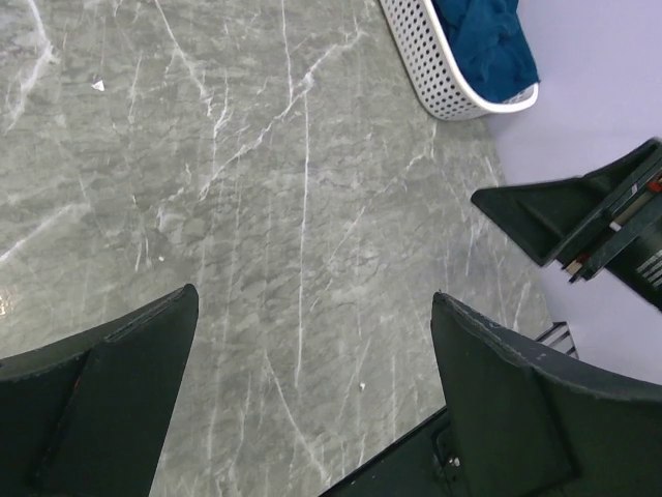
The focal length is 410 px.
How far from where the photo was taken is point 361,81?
54.0 centimetres

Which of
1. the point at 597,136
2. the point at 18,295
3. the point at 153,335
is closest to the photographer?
the point at 153,335

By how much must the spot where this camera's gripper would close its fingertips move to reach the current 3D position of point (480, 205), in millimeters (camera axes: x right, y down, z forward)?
(122, -53, 161)

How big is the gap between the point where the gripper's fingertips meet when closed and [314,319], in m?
0.277

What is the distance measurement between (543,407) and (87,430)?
8.9cm

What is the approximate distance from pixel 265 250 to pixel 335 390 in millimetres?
162

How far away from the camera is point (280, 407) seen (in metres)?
0.380

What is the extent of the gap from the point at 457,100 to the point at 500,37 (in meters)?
0.155

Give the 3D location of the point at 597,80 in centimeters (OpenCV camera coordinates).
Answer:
(39.8, -25.4, 59.4)

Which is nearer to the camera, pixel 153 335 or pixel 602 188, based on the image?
pixel 153 335

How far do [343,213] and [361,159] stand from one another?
0.082 metres

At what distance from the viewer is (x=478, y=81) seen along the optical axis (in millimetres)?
604

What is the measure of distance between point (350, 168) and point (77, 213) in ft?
0.970

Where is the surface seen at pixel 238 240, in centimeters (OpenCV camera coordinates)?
(-8.8, -1.0, 39.1)

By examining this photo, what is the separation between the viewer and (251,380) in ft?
1.214

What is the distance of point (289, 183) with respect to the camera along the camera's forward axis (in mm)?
439

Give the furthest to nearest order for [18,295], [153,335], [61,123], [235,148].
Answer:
[235,148] → [61,123] → [18,295] → [153,335]

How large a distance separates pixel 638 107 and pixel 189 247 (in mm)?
629

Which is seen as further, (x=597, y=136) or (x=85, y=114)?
(x=597, y=136)

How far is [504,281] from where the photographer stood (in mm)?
633

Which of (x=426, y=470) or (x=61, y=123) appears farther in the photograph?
(x=426, y=470)

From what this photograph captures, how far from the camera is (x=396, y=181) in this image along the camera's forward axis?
53.7cm

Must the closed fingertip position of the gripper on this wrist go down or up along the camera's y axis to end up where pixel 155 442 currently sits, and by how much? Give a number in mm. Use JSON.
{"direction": "down", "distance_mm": 37}

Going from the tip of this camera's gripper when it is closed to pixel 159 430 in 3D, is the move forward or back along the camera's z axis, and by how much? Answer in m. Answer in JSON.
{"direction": "back", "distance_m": 0.032}

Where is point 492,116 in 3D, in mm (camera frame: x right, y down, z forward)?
(291, -239, 716)

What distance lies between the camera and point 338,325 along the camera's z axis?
0.437m

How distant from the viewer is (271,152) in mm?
434
